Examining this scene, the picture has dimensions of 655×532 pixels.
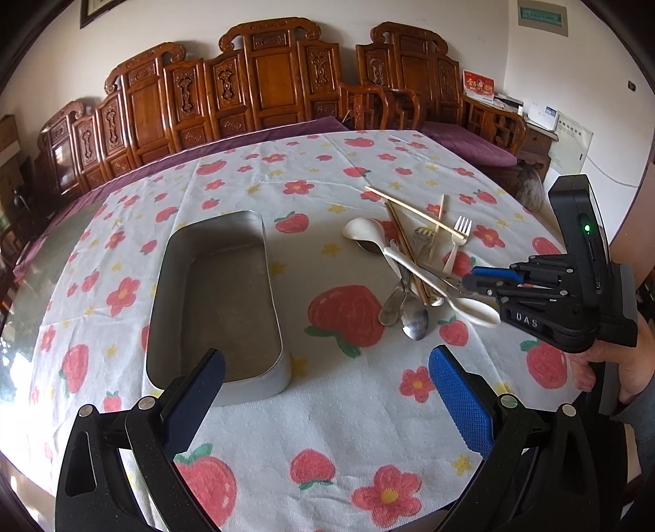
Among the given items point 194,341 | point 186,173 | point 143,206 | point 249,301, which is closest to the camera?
point 194,341

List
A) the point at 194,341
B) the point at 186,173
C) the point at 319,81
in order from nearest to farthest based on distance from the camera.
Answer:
1. the point at 194,341
2. the point at 186,173
3. the point at 319,81

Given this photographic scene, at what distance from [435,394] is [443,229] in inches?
9.58

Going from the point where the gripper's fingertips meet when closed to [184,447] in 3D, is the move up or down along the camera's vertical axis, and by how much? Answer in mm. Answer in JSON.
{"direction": "down", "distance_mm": 26}

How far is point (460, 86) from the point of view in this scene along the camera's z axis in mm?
1100

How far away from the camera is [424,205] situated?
38.6cm

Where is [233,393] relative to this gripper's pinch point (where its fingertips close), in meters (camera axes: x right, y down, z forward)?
(-0.072, 0.054, 0.040)

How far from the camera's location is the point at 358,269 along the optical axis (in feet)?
0.968

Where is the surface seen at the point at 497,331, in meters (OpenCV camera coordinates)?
(0.190, 0.059, 0.230)

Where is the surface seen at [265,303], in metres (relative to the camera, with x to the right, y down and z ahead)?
(-0.067, 0.027, 0.266)

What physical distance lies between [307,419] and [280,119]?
4.331 ft

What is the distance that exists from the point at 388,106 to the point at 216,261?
0.753 m

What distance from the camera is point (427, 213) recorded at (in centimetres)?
37.0

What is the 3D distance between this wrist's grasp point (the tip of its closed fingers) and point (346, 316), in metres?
0.124

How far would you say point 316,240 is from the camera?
33.2 cm

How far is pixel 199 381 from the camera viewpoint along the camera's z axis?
0.280ft

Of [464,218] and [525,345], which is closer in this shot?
[525,345]

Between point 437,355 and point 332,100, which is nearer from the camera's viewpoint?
point 437,355

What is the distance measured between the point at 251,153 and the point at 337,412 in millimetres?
606

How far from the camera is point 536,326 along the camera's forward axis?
0.126 metres

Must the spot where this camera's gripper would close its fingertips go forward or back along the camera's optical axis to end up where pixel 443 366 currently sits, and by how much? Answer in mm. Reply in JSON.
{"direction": "back", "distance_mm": 36}

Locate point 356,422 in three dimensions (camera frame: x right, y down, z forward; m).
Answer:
(0.024, 0.119, 0.184)

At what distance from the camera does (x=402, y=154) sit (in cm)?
53.7

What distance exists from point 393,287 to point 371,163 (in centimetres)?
33.8

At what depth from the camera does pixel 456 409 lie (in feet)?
0.258

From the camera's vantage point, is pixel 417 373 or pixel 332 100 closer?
pixel 417 373

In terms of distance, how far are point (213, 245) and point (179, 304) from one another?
93mm
